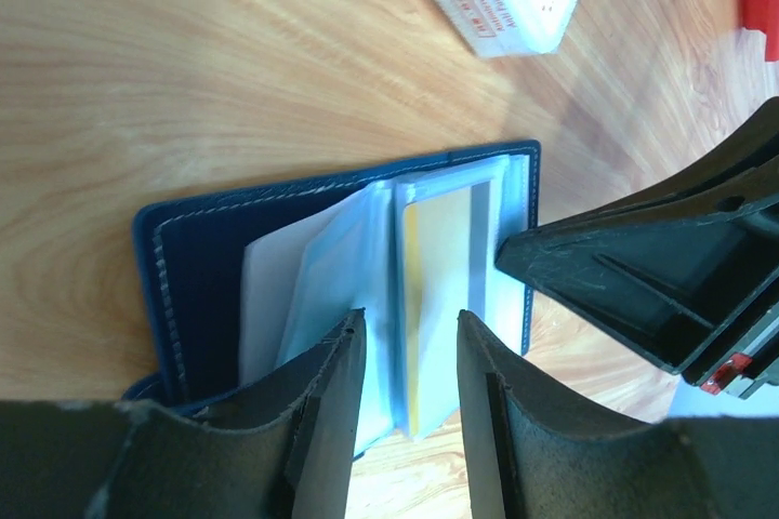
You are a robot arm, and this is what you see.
Question: For alignment with the card holder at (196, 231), what lateral step should the arm take, in mm?
Answer: left by 48

